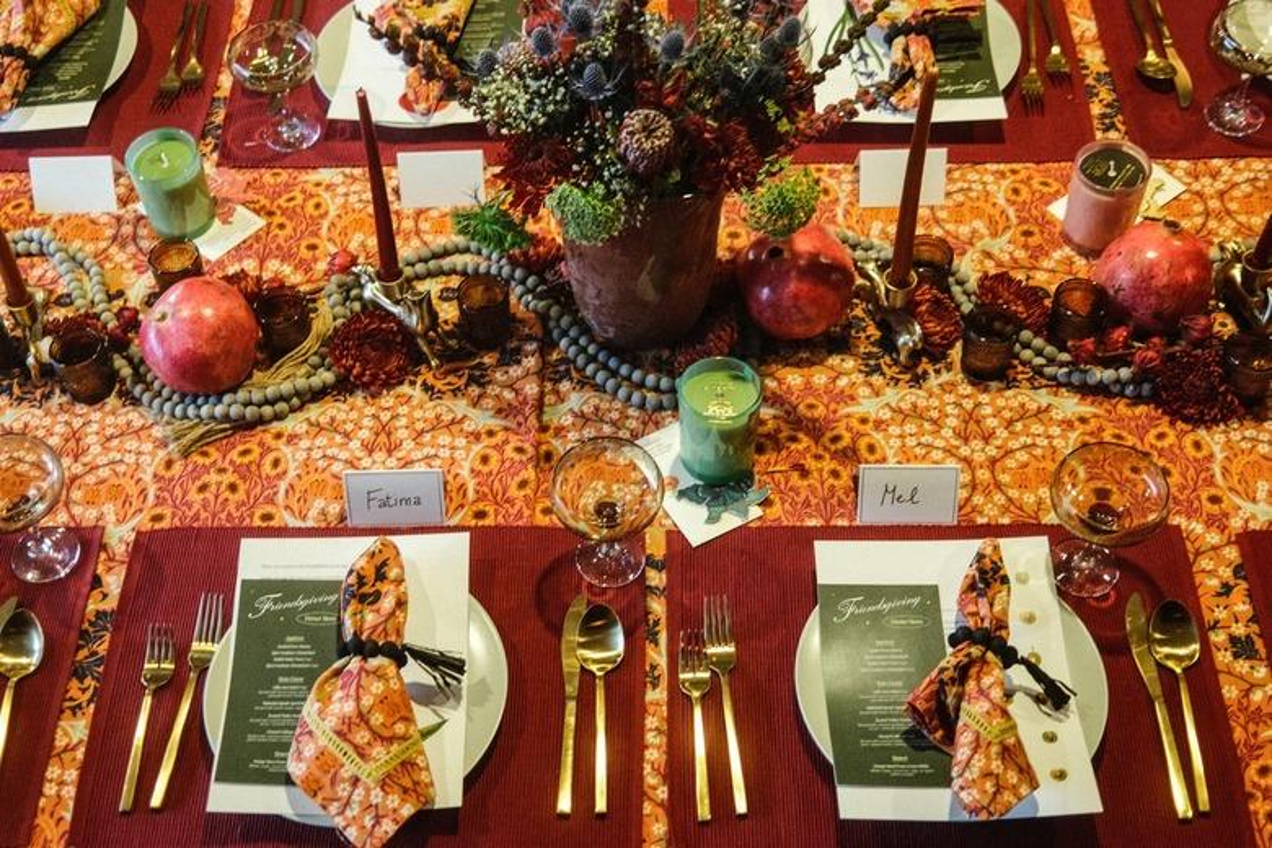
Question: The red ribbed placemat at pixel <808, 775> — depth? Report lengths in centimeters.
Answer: Maybe 160.5 cm.

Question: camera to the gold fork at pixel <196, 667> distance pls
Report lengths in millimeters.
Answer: Estimated at 1664 mm.

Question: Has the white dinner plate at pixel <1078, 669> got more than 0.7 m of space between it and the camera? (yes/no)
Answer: yes

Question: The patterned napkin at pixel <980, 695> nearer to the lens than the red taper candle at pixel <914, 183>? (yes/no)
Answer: yes

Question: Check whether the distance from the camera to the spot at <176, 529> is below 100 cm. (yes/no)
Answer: no

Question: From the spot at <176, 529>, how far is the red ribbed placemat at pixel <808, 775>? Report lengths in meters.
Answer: Looks like 0.614 m.

